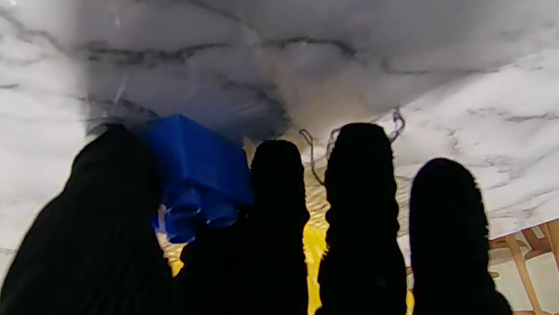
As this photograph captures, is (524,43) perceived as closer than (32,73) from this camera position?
No

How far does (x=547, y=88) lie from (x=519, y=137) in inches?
1.52

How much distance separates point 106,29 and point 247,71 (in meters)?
0.03

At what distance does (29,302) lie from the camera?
5.9 centimetres

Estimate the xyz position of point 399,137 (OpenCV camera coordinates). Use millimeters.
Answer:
(43, -7, 157)

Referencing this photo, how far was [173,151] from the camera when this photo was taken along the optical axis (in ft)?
0.34

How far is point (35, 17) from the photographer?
0.252 feet

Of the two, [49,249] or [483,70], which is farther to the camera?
[483,70]

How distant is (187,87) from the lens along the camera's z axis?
0.343 feet

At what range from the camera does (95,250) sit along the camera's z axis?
66mm

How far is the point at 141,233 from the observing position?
0.237ft

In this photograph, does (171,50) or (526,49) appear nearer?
(171,50)

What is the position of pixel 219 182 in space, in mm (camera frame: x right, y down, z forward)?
(-16, 7, 112)

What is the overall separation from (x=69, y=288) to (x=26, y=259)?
0.01 m

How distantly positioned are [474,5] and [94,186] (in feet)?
0.30

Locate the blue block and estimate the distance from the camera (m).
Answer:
(198, 176), 0.105 m

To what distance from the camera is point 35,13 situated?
0.08 metres

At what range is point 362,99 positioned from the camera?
0.411 feet
